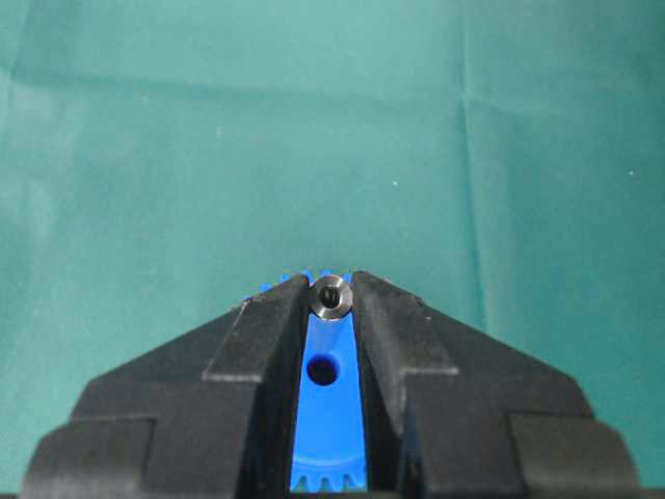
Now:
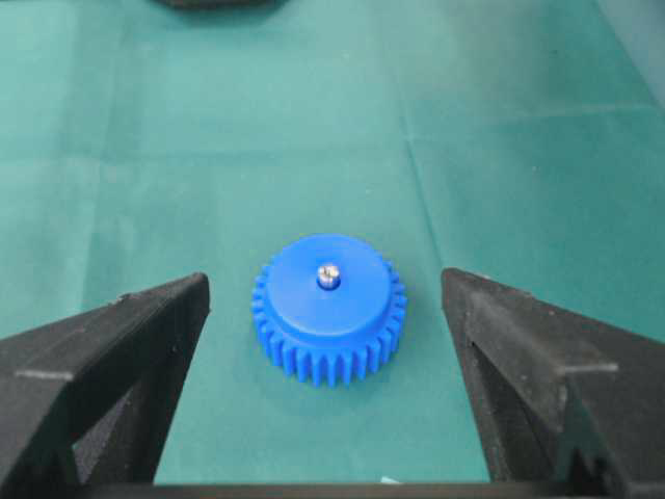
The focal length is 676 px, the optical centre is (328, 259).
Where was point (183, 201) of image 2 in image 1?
[127, 160]
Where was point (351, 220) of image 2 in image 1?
[366, 228]
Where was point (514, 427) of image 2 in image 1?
on the gripper
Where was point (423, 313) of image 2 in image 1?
hidden
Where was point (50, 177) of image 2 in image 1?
out of view
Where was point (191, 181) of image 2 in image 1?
[142, 125]
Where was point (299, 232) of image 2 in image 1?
[290, 238]
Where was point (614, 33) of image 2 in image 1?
out of view
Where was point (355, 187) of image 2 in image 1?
[379, 169]
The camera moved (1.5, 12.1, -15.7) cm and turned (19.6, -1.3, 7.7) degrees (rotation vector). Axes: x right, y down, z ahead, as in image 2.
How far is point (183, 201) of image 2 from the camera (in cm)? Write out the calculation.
Match in image 1: (127, 160)
Lens distortion: small
Corrected for the turn = (127, 160) rotated by (-19.6, 1.3, -7.7) degrees = (145, 420)
Shift in y = 420 - 201 = 219 px
Pixels from centre = 420 - 259 = 161 px
Depth = (focal length * move down - pixels from centre * move ahead) / shift = (676 * 12.1 - 161 * (-15.7)) / 219 = (8179.6 - (-2527.7)) / 219 = 10707.3 / 219 = 48.9 cm
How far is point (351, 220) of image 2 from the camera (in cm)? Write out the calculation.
Match in image 1: (366, 228)
Lens distortion: small
Corrected for the turn = (366, 228) rotated by (-19.6, 1.3, -7.7) degrees = (395, 458)
Shift in y = 458 - 220 = 238 px
Pixels from centre = 458 - 259 = 199 px
Depth = (focal length * move down - pixels from centre * move ahead) / shift = (676 * 12.1 - 199 * (-15.7)) / 238 = (8179.6 - (-3124.3)) / 238 = 11303.9 / 238 = 47.5 cm
